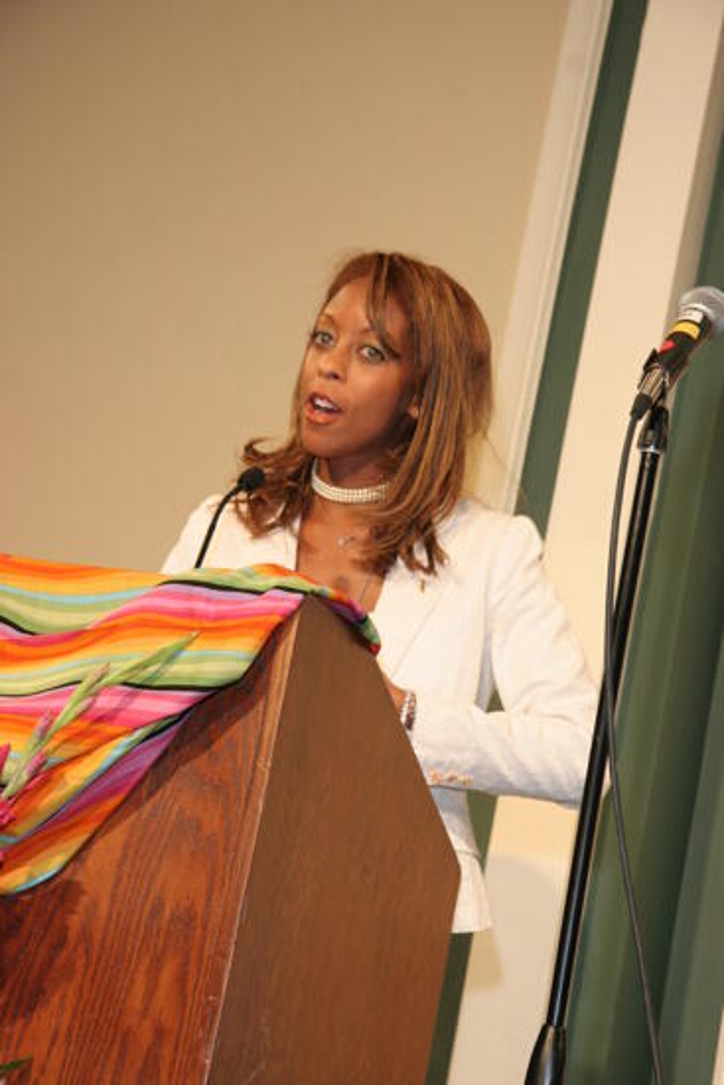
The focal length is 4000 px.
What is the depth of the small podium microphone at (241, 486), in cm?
365.7
